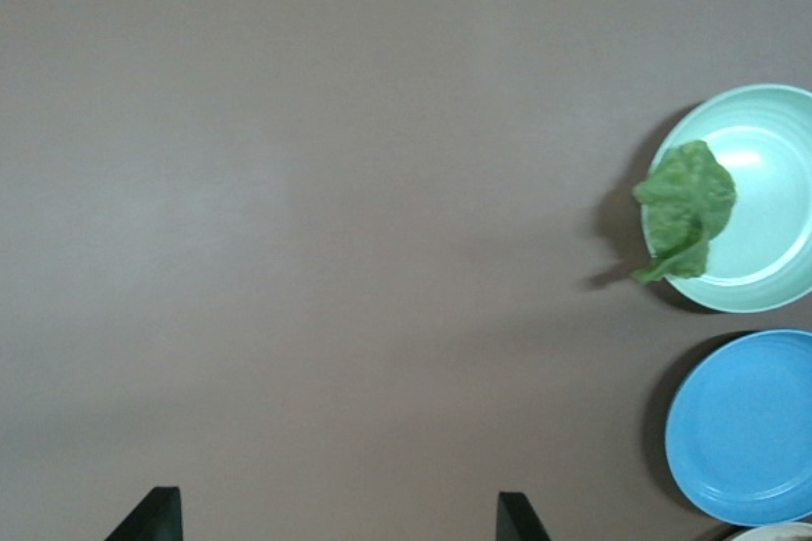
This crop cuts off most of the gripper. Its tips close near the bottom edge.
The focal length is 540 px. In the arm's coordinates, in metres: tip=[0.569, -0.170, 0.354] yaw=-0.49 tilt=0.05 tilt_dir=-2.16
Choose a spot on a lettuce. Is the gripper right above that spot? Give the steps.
Lettuce: pixel (688, 197)
Going straight down, the gripper lands at: (365, 330)
Error right in the picture ≈ 0.284 m
Error up in the picture ≈ 0.118 m
Picture right, in the arm's axes = (cos(yaw), sin(yaw)) = (cos(-0.49), sin(-0.49)) = (0.882, -0.471)
Picture up, in the arm's axes = (-sin(yaw), cos(yaw)) = (0.471, 0.882)
Move = error right × picture right + error up × picture up = 0.284 × (0.882, -0.471) + 0.118 × (0.471, 0.882) = (0.306, -0.030) m
New position = tip + move = (0.569, -0.170) + (0.306, -0.030) = (0.875, -0.200) m
Length of the move = √(0.306² + (-0.030)²) = 0.307 m
Lined up (within 0.02 m)? 0.307 ≥ 0.02, so no
